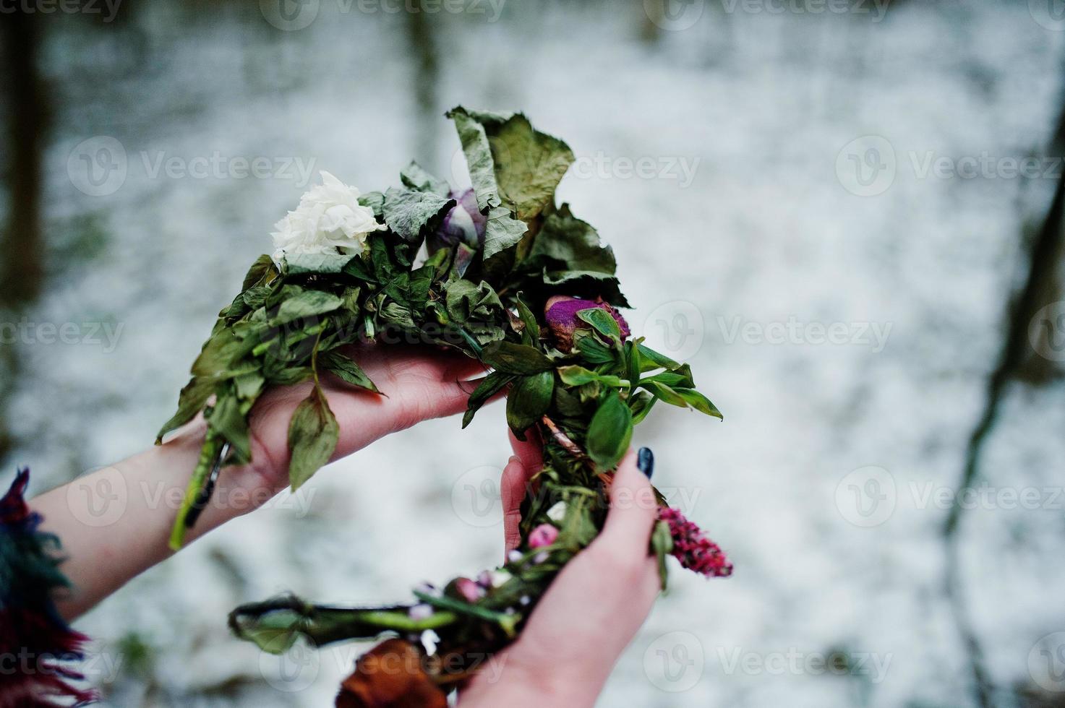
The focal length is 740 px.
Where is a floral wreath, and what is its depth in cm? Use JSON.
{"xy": [476, 311], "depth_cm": 40.5}
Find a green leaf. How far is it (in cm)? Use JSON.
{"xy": [511, 161], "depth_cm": 44.0}
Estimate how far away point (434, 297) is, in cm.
40.9
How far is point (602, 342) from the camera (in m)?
0.404
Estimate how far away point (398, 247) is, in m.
0.411
